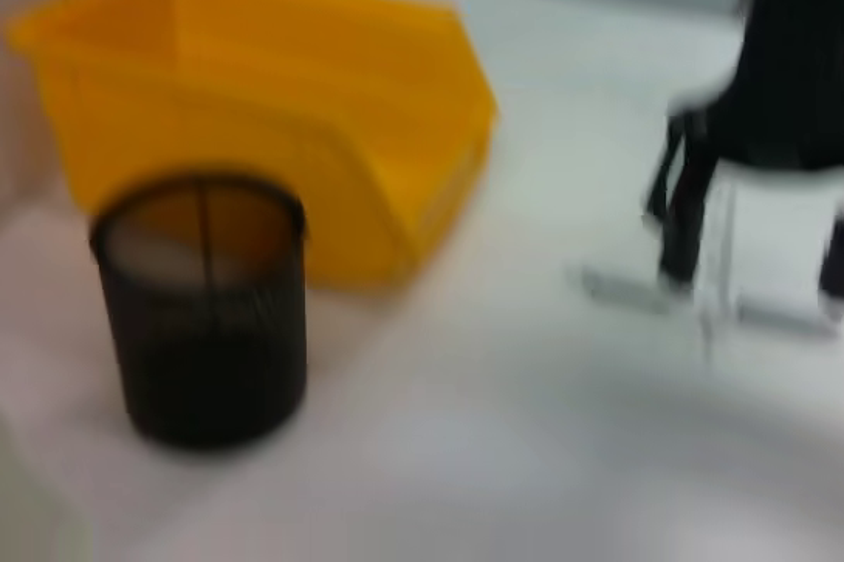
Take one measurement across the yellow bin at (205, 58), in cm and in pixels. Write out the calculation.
Real size ≈ 23.9 cm
Edges: (33, 61), (479, 168)
Size in pixels = sqrt((479 - 33)^2 + (168 - 61)^2) = 459 px
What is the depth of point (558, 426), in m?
0.44
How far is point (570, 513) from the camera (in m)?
0.40
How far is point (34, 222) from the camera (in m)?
0.53
